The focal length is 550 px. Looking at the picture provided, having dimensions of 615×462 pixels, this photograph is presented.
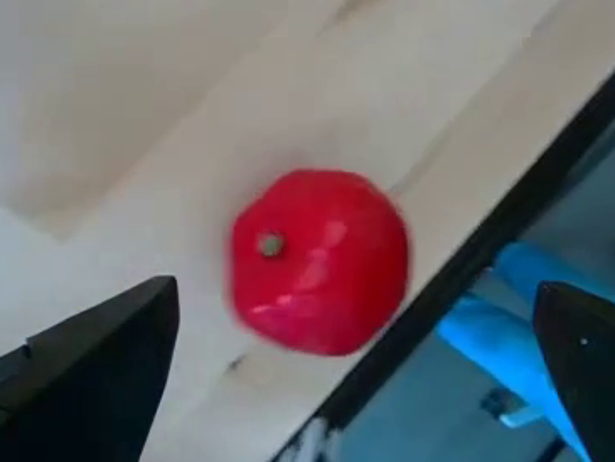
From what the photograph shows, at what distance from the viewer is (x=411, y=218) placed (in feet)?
0.837

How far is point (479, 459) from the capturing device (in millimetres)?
1646

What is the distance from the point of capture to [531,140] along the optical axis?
0.875ft

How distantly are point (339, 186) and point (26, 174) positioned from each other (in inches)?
4.33

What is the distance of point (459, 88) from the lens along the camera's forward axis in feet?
0.797

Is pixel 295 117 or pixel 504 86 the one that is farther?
pixel 504 86

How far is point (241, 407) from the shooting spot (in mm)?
254

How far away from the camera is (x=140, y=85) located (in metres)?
0.196

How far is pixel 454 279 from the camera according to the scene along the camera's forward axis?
0.898 feet

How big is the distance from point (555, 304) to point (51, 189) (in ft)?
0.559

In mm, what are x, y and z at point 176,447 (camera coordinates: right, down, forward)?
(-59, 97, 248)

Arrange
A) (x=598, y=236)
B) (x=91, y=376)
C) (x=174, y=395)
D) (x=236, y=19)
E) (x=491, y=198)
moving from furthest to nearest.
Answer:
(x=598, y=236), (x=491, y=198), (x=174, y=395), (x=236, y=19), (x=91, y=376)

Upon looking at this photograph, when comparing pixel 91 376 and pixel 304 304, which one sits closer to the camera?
pixel 91 376

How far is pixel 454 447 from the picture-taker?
1.594m

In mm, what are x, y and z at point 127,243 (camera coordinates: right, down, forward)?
(-69, 5, 212)

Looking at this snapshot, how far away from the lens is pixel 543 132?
0.267 metres

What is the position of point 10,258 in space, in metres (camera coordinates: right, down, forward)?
(-0.107, 0.010, 0.199)

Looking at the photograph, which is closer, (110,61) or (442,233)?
(110,61)

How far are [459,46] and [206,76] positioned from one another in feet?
0.369

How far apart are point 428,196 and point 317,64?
82mm

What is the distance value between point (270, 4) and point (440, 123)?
93 mm

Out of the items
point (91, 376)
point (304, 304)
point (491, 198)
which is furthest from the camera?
point (491, 198)

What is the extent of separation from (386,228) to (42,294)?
131 mm
